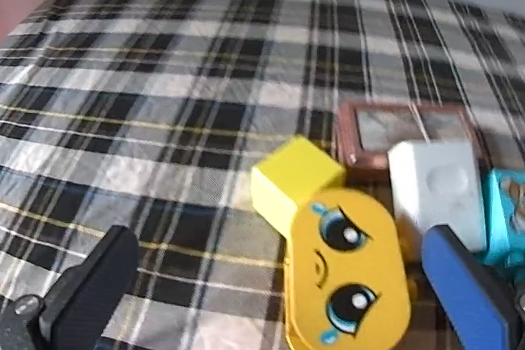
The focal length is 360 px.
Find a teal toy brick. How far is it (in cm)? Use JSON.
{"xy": [524, 234], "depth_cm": 11.3}
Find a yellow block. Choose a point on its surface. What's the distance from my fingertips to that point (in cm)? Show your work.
Where the fingertips would meet: pixel (278, 221), depth ≈ 13.1 cm
Yellow block: pixel (297, 171), depth ≈ 13.7 cm
Forward = object depth - fingertip depth = 13.7 - 13.1 = 0.6 cm
Right of the fingertips ≈ 0.7 cm
Down from the fingertips ≈ -1.8 cm
Distance = sqrt(forward^2 + right^2 + down^2) = sqrt(0.6^2 + 0.7^2 + (-1.8)^2) = 2.0 cm
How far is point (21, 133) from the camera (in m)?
0.18
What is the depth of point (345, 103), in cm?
18.3
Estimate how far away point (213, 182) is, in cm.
16.7
